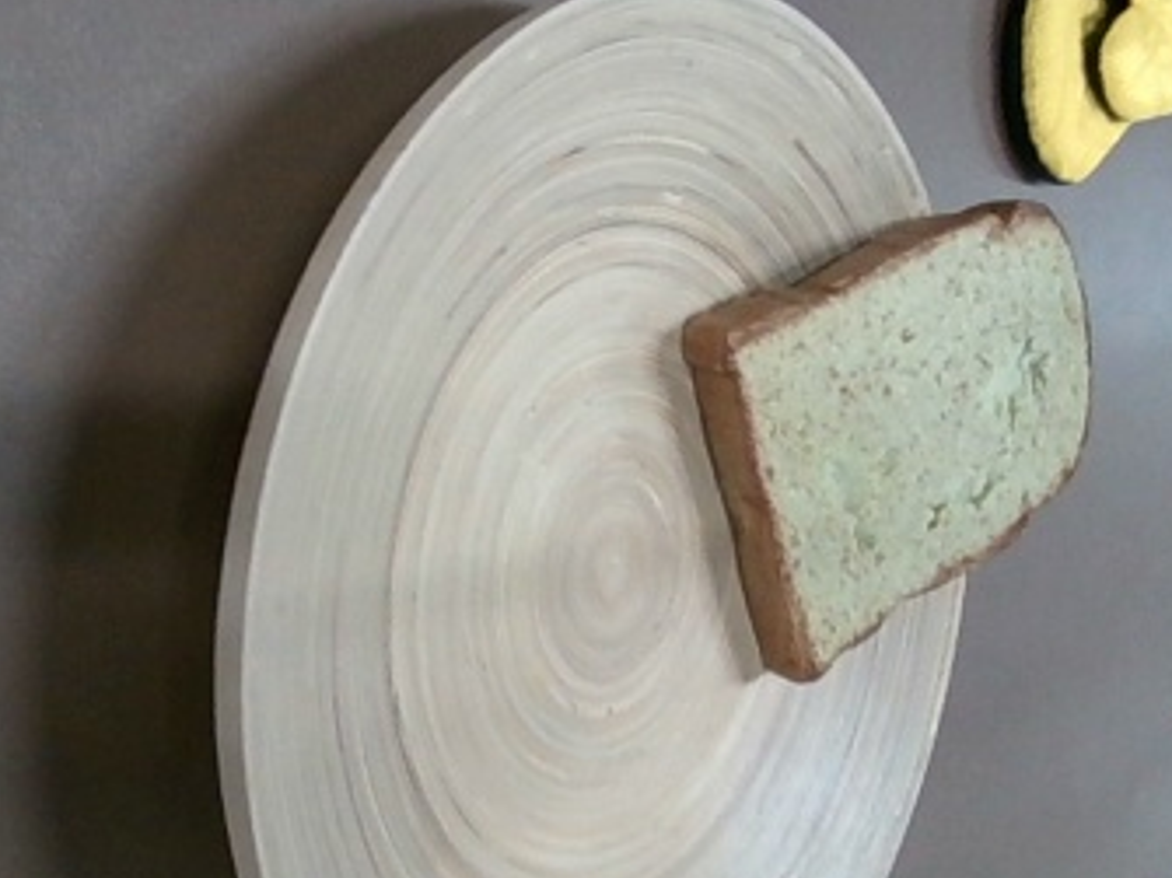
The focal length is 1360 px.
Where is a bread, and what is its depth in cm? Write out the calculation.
Location: (897, 397)
Opposite edges: (863, 245), (947, 577)
Apparent size = sqrt((947 - 863)^2 + (577 - 245)^2) = 342 px
True size: about 11.0 cm
Distance from the camera = focal length * true size / apparent size = 1360 * 11.0 / 342 = 43.7 cm
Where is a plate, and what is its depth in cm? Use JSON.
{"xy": [523, 781], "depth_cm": 34.6}
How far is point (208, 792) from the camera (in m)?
0.293
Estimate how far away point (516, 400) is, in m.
0.332
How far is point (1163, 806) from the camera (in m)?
0.787
